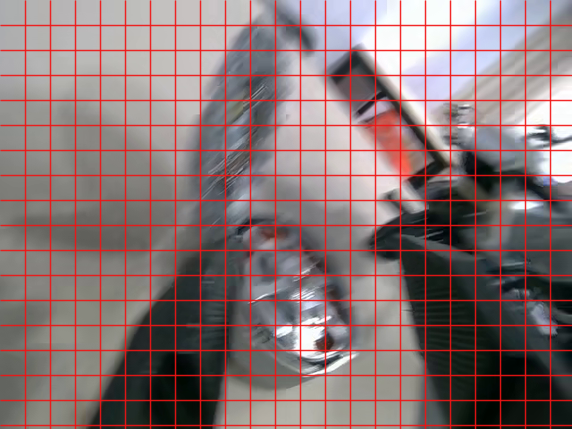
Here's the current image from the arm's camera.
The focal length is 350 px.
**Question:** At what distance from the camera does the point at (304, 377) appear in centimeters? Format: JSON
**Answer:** {"result_cm": 17.2}

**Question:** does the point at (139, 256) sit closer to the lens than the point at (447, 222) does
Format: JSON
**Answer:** {"result": true}

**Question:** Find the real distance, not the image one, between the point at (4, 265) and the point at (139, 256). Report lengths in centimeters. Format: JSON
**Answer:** {"result_cm": 5.4}

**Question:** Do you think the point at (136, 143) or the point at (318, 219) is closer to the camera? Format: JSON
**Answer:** {"result": "point at (136, 143)"}

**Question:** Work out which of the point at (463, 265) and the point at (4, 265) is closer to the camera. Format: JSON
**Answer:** {"result": "point at (463, 265)"}

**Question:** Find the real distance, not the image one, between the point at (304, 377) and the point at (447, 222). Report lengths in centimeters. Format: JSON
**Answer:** {"result_cm": 16.3}

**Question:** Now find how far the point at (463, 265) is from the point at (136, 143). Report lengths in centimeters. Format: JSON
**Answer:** {"result_cm": 19.3}

